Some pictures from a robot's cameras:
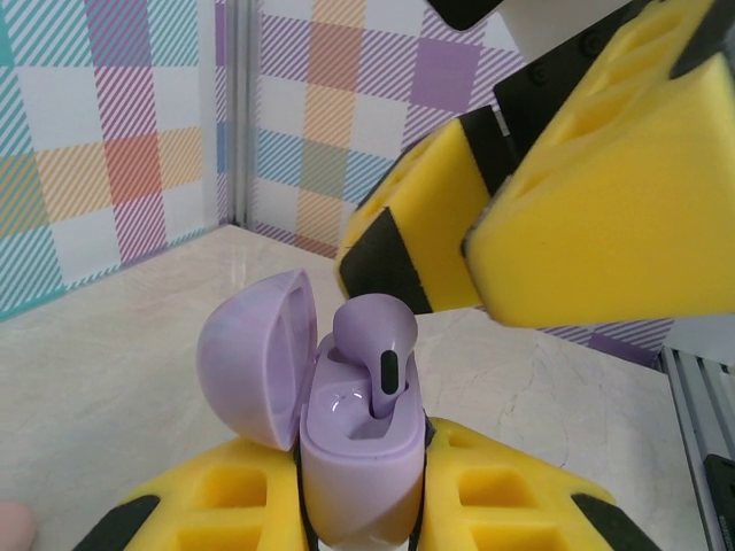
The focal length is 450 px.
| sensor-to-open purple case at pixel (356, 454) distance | 6.3 cm |
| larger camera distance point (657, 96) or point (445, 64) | point (445, 64) |
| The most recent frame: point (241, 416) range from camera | 6.5 cm |
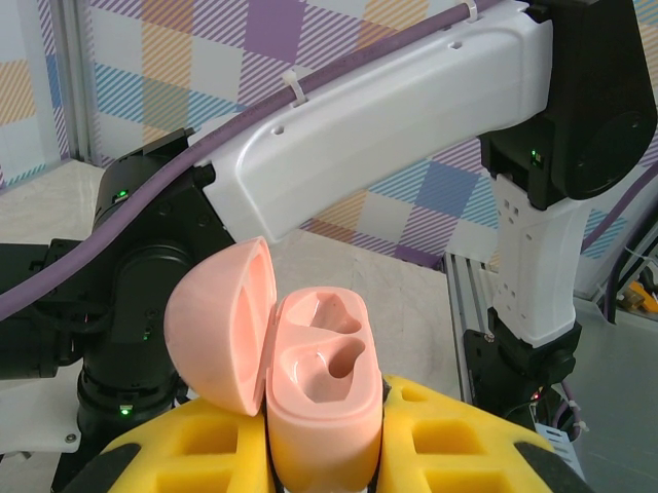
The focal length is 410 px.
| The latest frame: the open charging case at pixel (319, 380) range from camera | 7.5 cm |
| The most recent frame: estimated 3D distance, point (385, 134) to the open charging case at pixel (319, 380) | 14.8 cm |
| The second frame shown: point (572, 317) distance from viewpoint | 39.0 cm |
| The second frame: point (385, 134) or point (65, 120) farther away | point (65, 120) |
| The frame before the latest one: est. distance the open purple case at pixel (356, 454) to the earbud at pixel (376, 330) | 2.4 cm |
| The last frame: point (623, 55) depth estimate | 19.3 cm |
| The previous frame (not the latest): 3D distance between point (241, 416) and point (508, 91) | 11.7 cm |
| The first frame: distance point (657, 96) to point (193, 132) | 75.7 cm |
